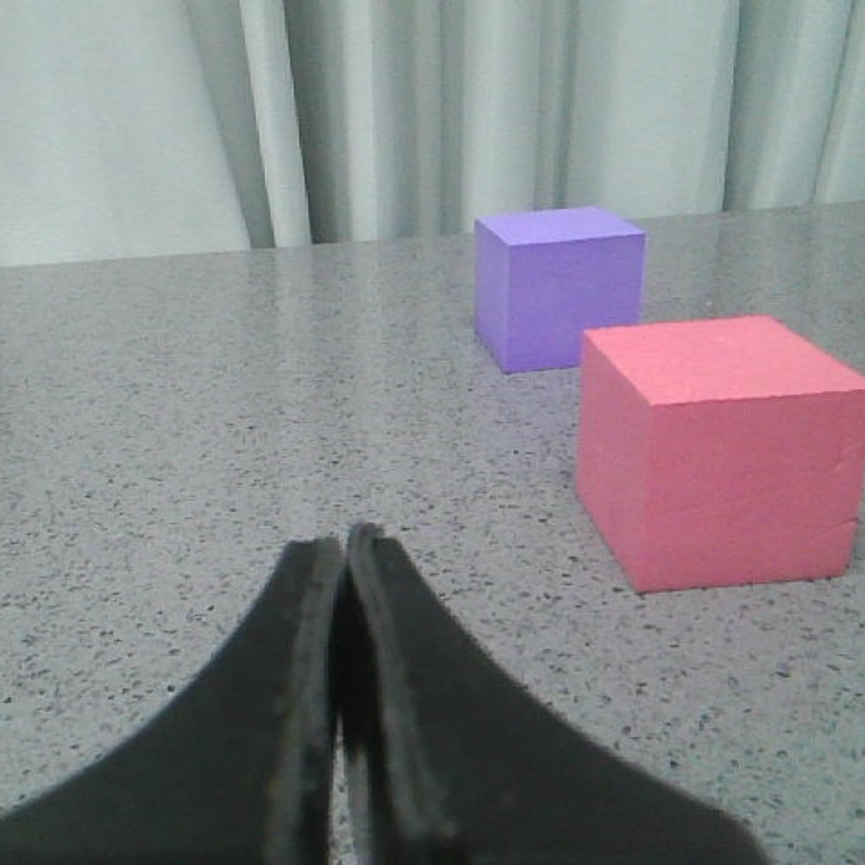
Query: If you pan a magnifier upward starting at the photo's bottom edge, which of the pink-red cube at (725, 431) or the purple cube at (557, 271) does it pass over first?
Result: The pink-red cube.
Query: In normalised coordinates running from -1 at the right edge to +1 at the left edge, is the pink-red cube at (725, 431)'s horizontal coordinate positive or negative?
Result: Negative.
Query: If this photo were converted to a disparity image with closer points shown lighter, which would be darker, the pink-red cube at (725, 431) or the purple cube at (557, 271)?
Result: The purple cube.
